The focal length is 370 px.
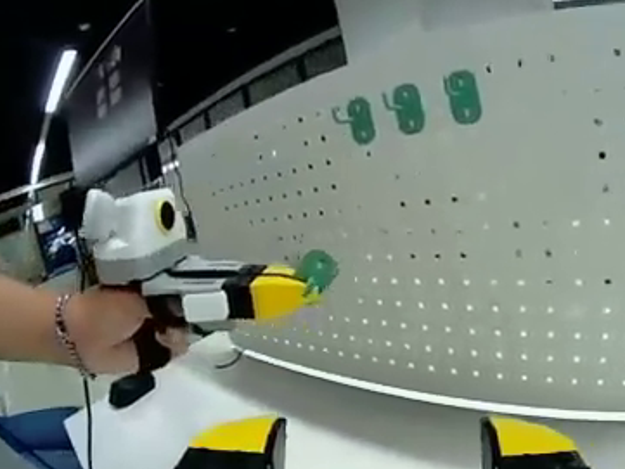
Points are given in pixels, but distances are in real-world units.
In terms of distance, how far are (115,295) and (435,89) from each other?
309 mm

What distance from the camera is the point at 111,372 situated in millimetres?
266

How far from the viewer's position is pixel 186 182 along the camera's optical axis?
1.931 feet

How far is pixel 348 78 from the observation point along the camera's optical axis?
0.330 meters

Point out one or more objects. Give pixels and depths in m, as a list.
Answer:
- table (390, 421): 0.364 m
- pegboard (544, 224): 0.248 m
- green hook (317, 274): 0.264 m

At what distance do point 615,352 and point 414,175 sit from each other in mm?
246

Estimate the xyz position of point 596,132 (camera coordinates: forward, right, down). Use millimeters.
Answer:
(200, 202, -79)

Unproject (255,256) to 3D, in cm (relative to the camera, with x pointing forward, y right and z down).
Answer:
(51.0, -8.0, 3.1)

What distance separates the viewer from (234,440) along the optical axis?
8.6 centimetres

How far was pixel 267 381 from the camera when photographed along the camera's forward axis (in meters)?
0.518

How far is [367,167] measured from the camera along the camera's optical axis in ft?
1.134

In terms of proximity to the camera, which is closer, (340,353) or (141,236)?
(141,236)

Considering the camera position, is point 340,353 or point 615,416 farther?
point 340,353

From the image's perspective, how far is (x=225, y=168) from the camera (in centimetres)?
50.0

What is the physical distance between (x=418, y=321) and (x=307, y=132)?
231 millimetres

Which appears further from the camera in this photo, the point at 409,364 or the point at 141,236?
the point at 409,364

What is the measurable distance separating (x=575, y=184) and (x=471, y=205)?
0.298 ft

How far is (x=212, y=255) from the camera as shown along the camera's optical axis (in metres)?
0.593
